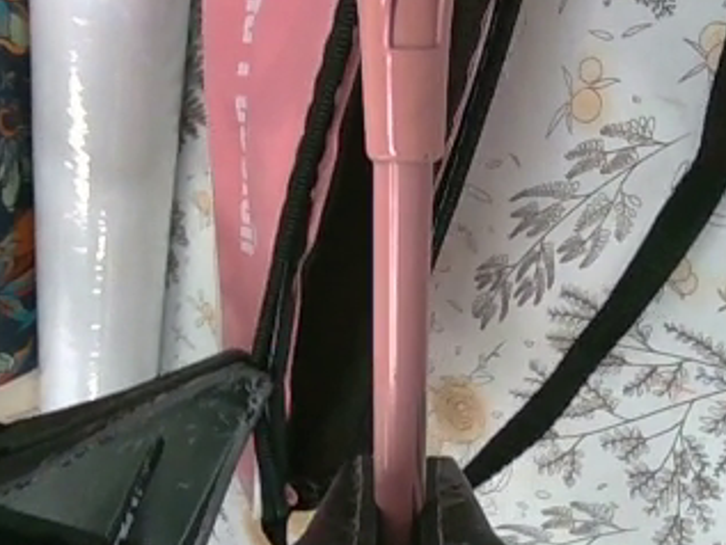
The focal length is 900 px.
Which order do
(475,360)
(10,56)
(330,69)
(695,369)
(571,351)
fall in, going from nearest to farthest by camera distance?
(330,69)
(695,369)
(571,351)
(475,360)
(10,56)

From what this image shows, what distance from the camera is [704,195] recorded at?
0.270 m

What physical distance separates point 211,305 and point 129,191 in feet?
0.267

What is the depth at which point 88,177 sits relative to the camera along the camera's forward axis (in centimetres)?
41.4

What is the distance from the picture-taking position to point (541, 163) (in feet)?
1.016

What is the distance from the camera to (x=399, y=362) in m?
0.108

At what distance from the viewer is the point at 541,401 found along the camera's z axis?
13.25 inches

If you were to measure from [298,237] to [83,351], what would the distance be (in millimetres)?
258

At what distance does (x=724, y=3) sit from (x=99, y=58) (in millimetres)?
246

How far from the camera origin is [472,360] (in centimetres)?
35.6

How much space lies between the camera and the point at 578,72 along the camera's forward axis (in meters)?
0.291

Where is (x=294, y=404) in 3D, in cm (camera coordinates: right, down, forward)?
(-2.1, 4.0, 27.2)

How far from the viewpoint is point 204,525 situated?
0.865 feet

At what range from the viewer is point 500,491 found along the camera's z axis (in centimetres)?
36.5

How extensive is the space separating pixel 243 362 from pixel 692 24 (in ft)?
0.532

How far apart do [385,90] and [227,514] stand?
1.525 ft

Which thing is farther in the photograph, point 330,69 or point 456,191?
point 456,191

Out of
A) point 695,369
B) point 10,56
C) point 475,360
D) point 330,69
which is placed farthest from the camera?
point 10,56

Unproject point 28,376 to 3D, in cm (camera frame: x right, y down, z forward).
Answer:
(-19.6, 6.2, 53.2)

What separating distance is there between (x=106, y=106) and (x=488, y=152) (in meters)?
0.172

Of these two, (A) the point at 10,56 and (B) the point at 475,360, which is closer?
(B) the point at 475,360

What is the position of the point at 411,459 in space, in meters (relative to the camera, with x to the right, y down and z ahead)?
(0.006, 0.024, 0.112)
